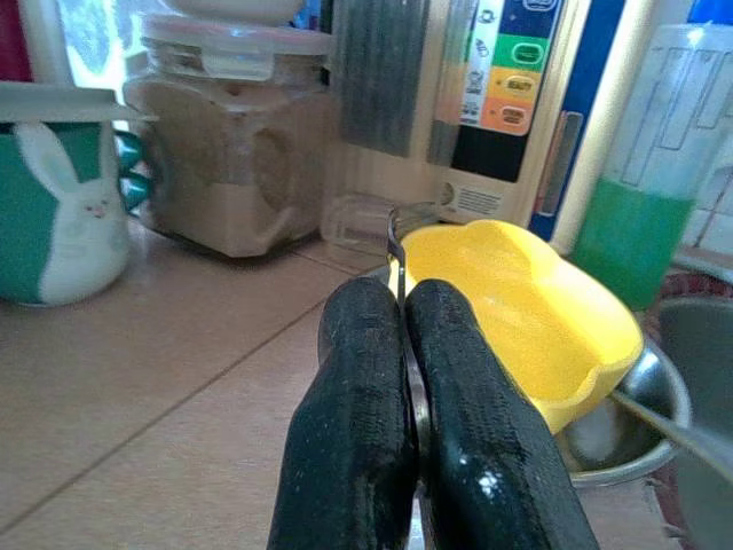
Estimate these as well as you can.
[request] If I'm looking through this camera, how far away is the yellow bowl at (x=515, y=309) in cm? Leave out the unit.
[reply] 24.6
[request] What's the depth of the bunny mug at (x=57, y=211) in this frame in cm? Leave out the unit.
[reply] 22.3
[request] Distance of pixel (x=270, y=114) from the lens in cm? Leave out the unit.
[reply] 27.1
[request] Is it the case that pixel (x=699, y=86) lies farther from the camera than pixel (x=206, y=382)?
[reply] yes
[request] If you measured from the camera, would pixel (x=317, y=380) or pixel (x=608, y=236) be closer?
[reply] pixel (x=317, y=380)
